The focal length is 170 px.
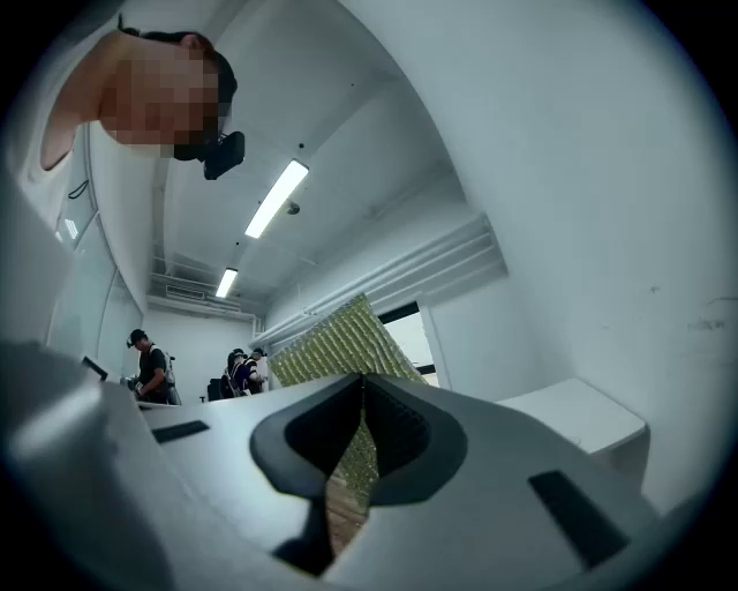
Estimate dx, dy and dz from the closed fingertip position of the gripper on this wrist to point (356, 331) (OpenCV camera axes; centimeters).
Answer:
(0.0, -2.3, 1.9)

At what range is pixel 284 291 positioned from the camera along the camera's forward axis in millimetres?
4024

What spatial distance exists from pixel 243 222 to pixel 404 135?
262.6 centimetres

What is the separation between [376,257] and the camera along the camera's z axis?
7.906 ft

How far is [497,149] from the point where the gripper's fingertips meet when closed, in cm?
90.6

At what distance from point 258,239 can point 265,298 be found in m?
2.32

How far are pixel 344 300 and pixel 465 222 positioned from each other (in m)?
1.73

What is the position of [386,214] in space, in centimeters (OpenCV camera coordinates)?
(29.6, -113.7, 245.5)

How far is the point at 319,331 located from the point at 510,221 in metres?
1.20

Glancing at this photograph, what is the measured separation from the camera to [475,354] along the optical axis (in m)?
1.51

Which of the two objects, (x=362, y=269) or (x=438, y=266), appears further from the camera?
(x=362, y=269)

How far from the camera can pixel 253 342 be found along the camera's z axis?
3.77m

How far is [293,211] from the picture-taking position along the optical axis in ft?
6.32

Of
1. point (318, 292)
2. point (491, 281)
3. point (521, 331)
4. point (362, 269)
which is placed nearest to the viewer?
point (521, 331)

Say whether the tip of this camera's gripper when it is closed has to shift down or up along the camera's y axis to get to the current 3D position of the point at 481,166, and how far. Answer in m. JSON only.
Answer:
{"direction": "up", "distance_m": 0.759}

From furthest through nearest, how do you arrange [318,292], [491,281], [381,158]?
1. [318,292]
2. [381,158]
3. [491,281]

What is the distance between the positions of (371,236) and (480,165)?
1883 millimetres

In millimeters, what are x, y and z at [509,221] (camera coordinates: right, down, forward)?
(844, -414, 826)

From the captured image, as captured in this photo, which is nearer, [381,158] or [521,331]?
[521,331]

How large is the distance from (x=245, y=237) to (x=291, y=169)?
6.339 ft

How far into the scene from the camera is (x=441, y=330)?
1.78 metres

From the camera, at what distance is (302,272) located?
3632 millimetres

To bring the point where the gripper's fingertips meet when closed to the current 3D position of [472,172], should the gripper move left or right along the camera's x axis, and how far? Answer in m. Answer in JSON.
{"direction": "right", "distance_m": 0.746}

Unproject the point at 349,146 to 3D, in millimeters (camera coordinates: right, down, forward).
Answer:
(-199, -1695, 1695)

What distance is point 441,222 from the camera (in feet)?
6.21

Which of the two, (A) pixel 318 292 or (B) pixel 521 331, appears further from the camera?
(A) pixel 318 292

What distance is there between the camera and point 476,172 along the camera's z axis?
0.89 meters
